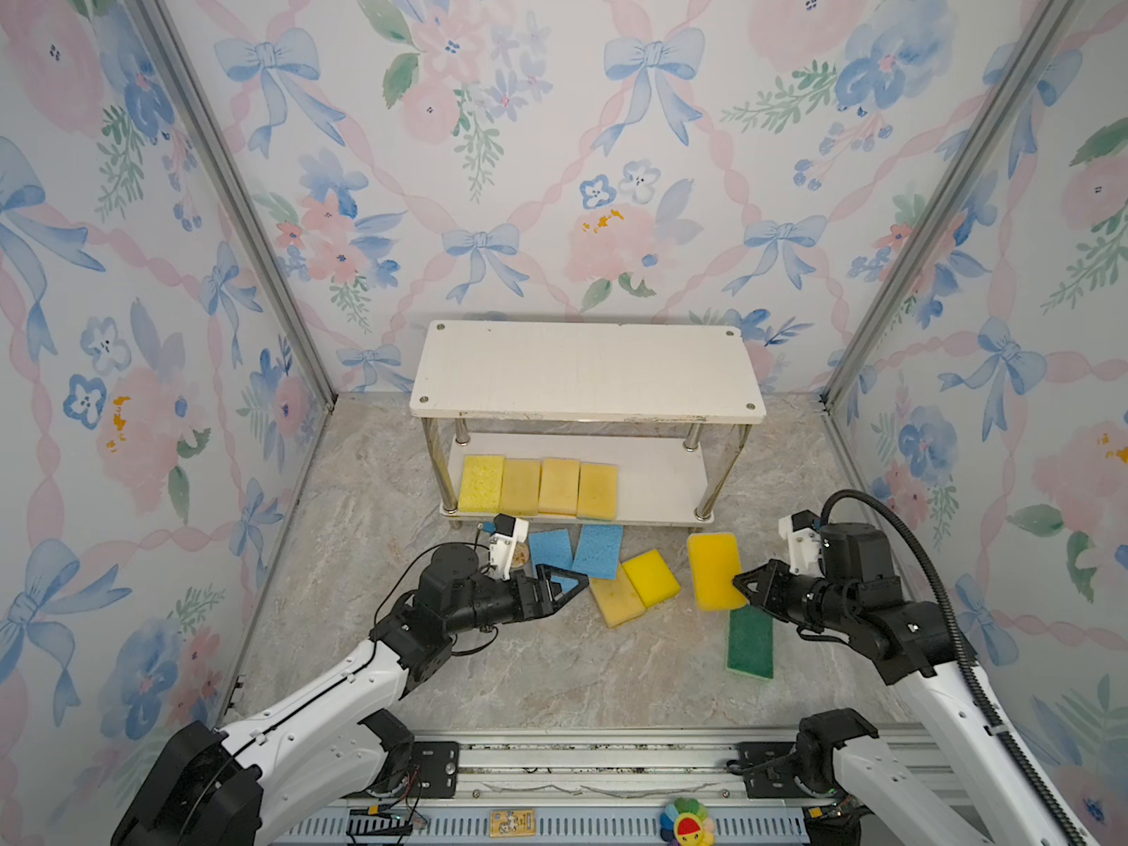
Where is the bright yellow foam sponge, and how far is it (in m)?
(649, 574), 0.933 m
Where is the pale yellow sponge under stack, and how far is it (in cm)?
(619, 601), 90.1 cm
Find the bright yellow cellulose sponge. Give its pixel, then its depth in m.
(482, 481), 0.986 m
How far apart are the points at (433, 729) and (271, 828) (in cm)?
34.2
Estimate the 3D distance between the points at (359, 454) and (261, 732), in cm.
72.6
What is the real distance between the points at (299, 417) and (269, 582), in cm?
35.7
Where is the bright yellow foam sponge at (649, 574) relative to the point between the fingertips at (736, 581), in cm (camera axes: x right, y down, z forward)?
-9.5, 2.8, 16.5
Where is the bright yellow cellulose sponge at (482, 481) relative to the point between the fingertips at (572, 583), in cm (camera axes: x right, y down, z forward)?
-15.8, -13.4, 22.8
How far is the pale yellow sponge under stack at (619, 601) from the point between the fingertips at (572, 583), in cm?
18.1
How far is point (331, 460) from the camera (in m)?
1.116
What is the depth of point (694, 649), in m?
0.870
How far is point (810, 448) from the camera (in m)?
1.140
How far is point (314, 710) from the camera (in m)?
0.500
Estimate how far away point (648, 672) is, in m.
0.849
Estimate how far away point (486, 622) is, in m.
0.679
